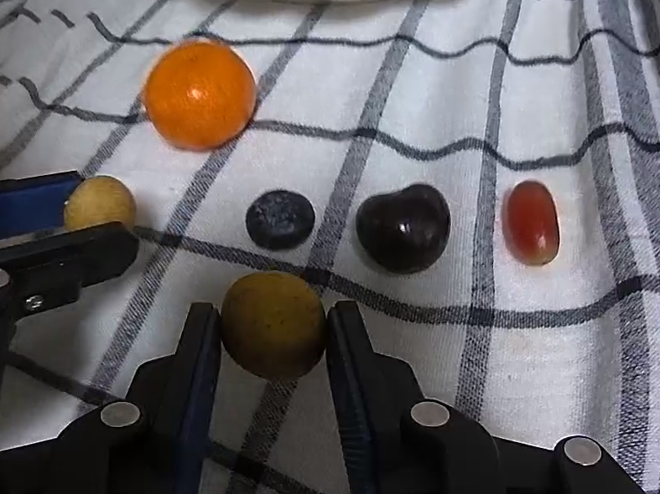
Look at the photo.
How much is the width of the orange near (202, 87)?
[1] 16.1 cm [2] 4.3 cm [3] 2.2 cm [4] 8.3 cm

2

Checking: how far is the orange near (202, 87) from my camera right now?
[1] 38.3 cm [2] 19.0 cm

2

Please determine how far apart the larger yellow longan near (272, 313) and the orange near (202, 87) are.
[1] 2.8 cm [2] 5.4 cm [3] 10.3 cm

3

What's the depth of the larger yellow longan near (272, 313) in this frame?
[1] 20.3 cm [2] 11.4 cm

2

